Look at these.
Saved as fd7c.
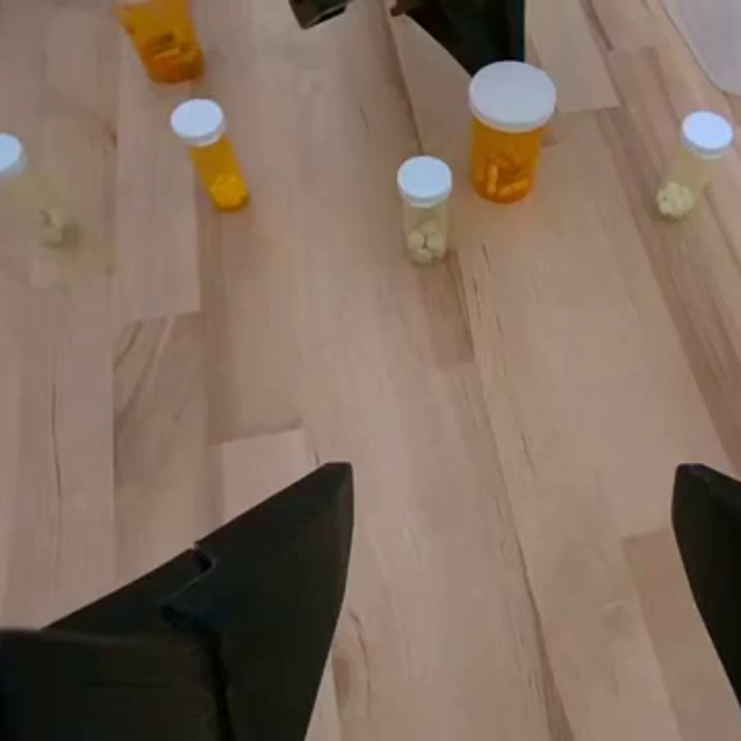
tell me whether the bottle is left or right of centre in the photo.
Left
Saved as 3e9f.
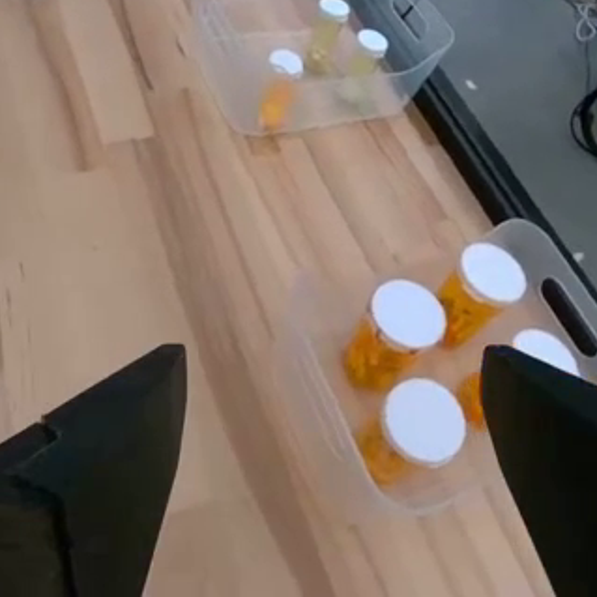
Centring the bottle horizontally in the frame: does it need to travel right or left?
Left
